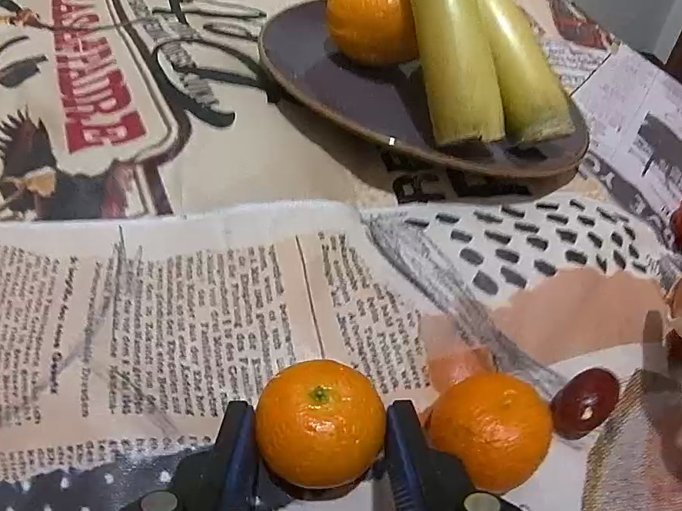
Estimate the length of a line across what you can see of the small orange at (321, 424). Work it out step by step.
Real size ≈ 3.6 cm
Edges: (321, 360), (321, 490)
Apparent size = 490 - 360 = 130 px
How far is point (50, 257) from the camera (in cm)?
16.4
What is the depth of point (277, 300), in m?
0.164
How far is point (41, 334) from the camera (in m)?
0.142
